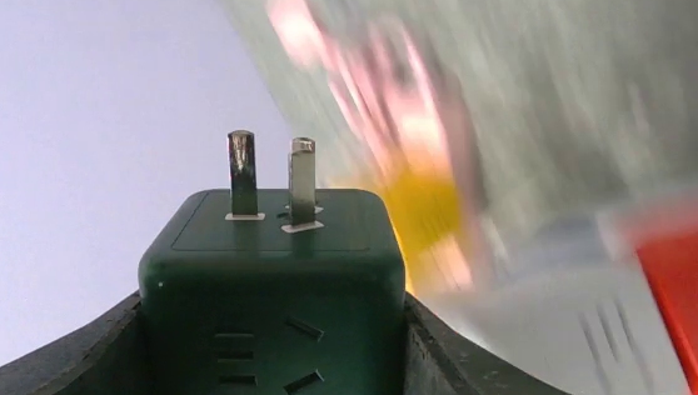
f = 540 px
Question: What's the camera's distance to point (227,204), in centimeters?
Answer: I'd say 13.8 cm.

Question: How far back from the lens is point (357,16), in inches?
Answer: Looks like 17.8 in.

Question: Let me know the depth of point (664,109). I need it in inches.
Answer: That's 9.6 in.

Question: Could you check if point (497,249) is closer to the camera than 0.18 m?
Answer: No.

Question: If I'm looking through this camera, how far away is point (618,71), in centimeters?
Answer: Close to 25.7 cm.

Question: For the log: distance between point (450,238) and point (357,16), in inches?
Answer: They're about 7.9 in apart.

